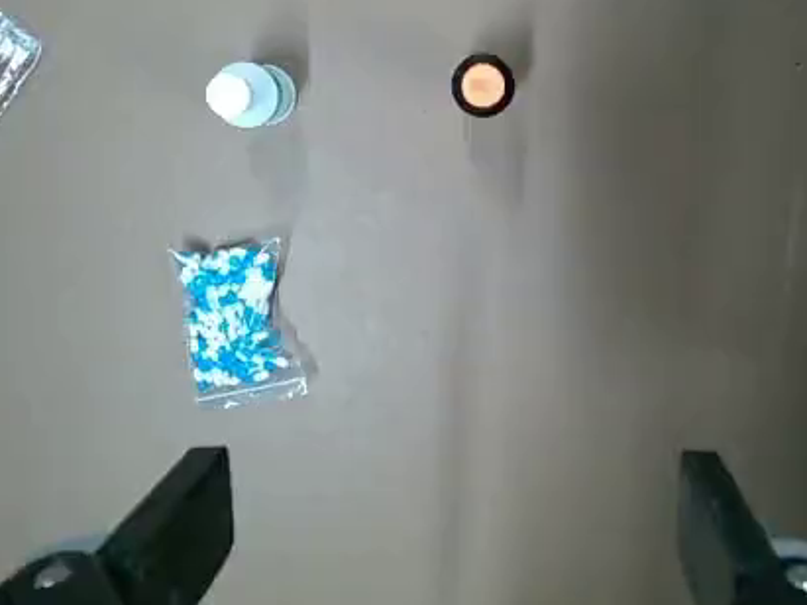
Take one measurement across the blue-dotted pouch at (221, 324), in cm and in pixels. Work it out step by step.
Physical size ≈ 7.2 cm
Edge pixels: (186, 331), (273, 316)
Size in the image = √((273 - 186)² + (331 - 316)²) = 88 px
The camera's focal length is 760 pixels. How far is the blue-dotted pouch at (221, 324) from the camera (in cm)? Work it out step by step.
Depth = focal length · physical size / size in the image = 760 · 7.2 / 88 = 62.2 cm
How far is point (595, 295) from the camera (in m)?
0.633
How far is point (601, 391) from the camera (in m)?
0.646
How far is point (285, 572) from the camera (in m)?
0.663
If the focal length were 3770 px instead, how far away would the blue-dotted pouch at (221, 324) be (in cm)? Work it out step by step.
Depth = focal length · physical size / size in the image = 3770 · 7.2 / 88 = 308.5 cm
